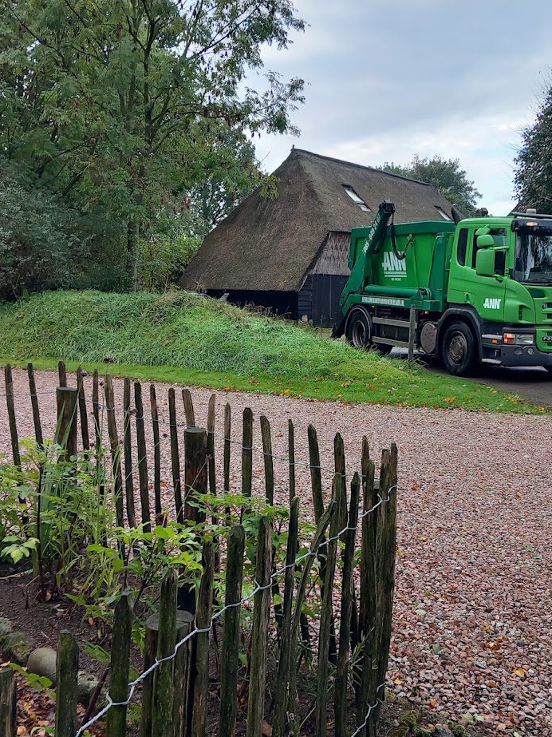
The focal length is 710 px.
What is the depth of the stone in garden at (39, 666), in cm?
291.2
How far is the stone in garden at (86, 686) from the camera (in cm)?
272.9
